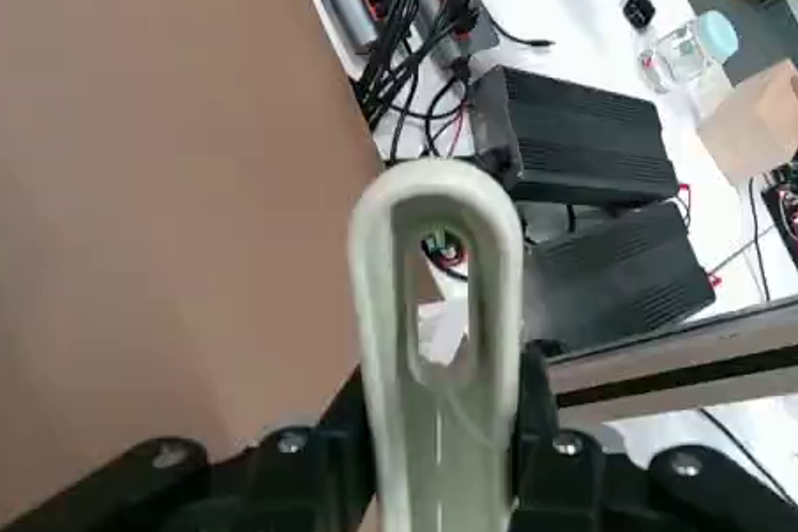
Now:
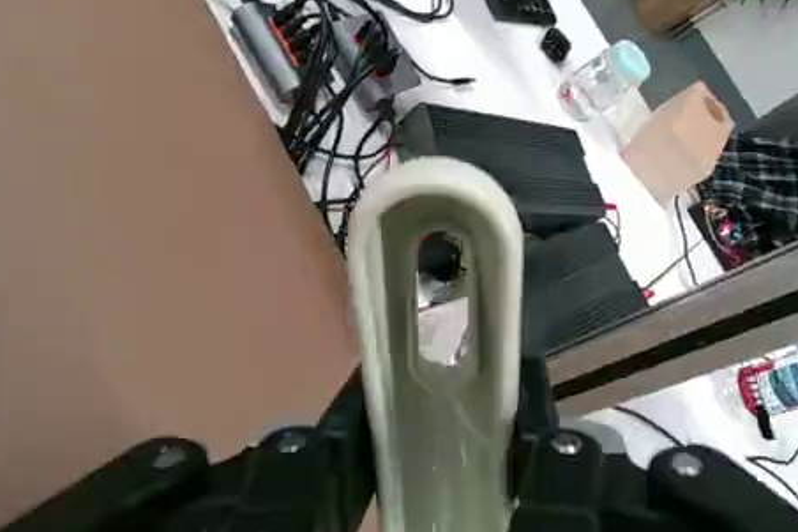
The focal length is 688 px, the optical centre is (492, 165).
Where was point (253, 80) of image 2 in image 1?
[330, 31]
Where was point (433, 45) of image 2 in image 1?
[514, 3]
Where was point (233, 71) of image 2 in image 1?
[311, 20]
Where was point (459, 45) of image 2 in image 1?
[541, 4]
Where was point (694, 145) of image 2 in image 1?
[776, 128]
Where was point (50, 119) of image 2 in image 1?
[130, 60]
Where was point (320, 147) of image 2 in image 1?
[393, 104]
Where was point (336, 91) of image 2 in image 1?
[413, 48]
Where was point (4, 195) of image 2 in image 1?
[84, 134]
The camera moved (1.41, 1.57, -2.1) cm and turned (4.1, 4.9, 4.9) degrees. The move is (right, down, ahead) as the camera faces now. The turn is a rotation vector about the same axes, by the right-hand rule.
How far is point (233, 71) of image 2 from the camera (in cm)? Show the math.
In image 1: (311, 20)
Lens distortion: small
With the camera's turn undone = (311, 20) rotated by (-4.1, -4.9, -4.9) degrees = (239, 86)
Parallax in y = 86 - 71 = 15 px
Pixels from centre = 86 - 165 = -79 px
Depth = (focal length * move down - pixels from centre * move ahead) / parallax = (688 * 1.57 - (-79) * (-2.1)) / 15 = (1080.16 - 165.9) / 15 = 914.26 / 15 = 61.0 cm
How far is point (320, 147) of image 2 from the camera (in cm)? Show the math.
In image 1: (393, 104)
Lens distortion: small
With the camera's turn undone = (393, 104) rotated by (-4.1, -4.9, -4.9) degrees = (330, 164)
Parallax in y = 164 - 147 = 17 px
Pixels from centre = 164 - 165 = -1 px
Depth = (focal length * move down - pixels from centre * move ahead) / parallax = (688 * 1.57 - (-1) * (-2.1)) / 17 = (1080.16 - 2.1) / 17 = 1078.06 / 17 = 63.4 cm
